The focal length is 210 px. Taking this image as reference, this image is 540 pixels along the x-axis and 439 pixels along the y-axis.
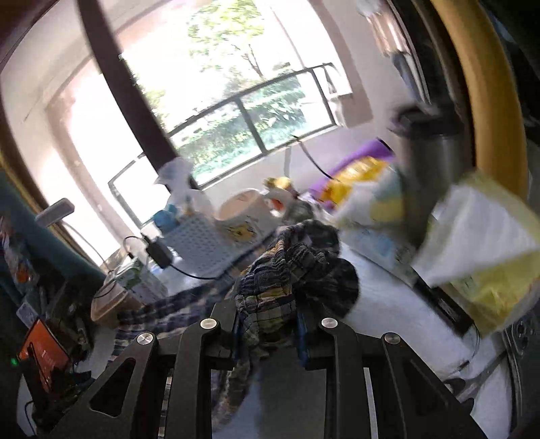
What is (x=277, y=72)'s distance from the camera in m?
1.506

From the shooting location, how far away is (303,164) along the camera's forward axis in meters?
1.832

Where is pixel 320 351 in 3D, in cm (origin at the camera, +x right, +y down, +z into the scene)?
(1.9, 4.3, 6.4)

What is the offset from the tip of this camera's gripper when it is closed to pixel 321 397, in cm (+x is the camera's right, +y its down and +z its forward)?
(4.7, 11.3, 0.8)

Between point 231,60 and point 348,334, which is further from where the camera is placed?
point 231,60

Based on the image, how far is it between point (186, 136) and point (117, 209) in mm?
1011

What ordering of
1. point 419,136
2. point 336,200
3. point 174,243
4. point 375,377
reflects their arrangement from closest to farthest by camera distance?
point 375,377
point 419,136
point 336,200
point 174,243

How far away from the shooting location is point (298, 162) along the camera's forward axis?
182.1cm

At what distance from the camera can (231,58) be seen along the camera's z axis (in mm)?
1362

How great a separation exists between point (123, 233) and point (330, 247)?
88.72 inches

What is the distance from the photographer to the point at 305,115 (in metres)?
1.752

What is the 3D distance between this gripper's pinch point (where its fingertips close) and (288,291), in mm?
43

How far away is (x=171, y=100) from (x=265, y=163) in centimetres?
106.6

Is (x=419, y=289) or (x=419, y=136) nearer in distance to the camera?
(x=419, y=136)

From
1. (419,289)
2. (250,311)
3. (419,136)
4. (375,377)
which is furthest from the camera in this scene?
(419,289)

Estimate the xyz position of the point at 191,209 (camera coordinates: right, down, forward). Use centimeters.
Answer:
(-12.6, -3.6, 33.0)

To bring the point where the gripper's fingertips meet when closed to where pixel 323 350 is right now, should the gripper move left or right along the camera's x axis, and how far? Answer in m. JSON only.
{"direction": "right", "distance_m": 0.019}

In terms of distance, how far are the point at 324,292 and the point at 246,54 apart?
2064 mm

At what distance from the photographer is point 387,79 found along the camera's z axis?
1245mm

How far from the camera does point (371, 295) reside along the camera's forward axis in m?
0.206

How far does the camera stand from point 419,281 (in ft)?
0.560

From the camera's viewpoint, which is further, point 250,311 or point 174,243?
point 174,243

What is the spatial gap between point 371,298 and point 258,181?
176.3 cm

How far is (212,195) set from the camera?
6.058 feet

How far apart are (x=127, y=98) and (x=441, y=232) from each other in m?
0.559

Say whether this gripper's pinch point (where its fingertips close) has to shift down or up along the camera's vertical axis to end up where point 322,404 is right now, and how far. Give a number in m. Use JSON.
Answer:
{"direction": "down", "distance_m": 0.116}

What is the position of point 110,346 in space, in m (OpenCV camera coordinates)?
(-0.371, 0.274, 0.328)
